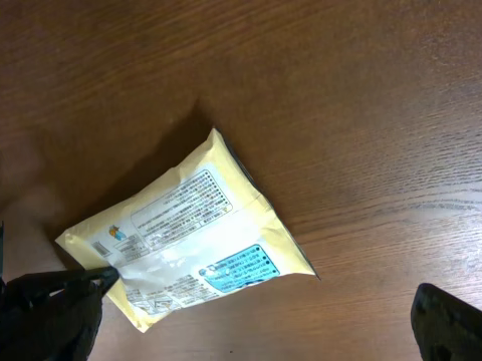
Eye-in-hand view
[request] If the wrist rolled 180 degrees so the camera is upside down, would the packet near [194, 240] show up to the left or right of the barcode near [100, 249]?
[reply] Left
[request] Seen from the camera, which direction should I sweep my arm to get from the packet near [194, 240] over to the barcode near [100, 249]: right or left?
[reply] Left
